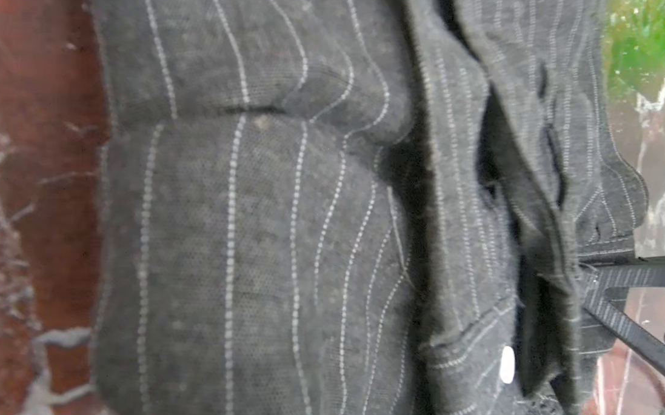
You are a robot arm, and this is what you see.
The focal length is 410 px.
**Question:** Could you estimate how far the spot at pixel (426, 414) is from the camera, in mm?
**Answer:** 111 millimetres

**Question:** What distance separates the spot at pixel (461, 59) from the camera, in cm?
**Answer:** 11.1 centimetres

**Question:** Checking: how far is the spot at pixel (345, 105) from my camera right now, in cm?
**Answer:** 8.7 centimetres

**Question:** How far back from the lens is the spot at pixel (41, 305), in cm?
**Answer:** 8.1 centimetres

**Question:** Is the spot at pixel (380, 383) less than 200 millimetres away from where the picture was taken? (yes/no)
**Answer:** yes

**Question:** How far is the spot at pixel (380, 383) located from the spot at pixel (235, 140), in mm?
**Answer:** 67 millimetres

